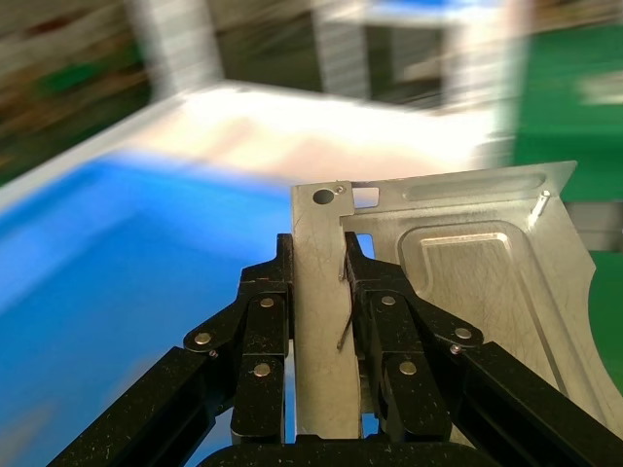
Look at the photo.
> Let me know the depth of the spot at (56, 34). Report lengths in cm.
271.4 cm
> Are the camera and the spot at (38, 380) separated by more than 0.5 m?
Nope
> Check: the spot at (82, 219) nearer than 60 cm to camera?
Yep
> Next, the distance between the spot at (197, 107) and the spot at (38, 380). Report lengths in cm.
53.9 cm
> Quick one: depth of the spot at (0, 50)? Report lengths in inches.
101.1 in
